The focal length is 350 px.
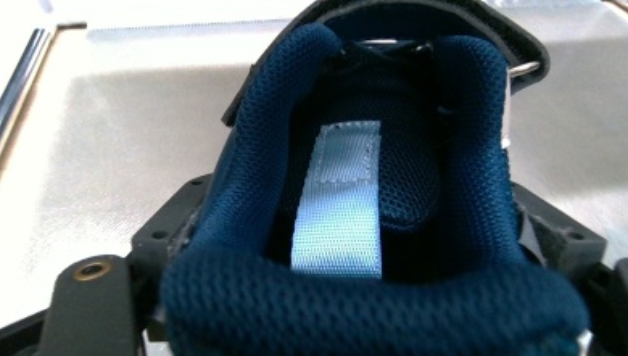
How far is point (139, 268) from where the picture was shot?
78 mm

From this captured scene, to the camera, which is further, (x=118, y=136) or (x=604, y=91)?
(x=604, y=91)

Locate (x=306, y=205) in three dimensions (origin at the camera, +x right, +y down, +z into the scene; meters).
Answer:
(-0.002, 0.006, 0.080)

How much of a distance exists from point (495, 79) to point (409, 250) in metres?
0.04

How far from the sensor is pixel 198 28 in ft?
0.82

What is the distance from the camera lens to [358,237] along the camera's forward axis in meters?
0.07

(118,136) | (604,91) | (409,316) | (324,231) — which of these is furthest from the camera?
(604,91)

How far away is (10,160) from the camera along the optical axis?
175mm

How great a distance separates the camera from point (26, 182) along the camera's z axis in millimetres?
168

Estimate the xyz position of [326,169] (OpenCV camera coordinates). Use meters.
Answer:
(0.003, -0.002, 0.084)

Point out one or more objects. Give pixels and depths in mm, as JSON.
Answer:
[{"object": "shoe", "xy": [364, 224], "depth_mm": 76}]

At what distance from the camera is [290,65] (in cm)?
7.6

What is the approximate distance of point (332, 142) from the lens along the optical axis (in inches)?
3.46

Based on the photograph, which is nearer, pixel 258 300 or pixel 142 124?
pixel 258 300

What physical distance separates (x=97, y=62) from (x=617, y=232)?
0.30 metres

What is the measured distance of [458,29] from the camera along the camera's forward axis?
83mm

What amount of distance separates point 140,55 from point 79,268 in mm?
193

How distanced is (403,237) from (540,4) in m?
0.32
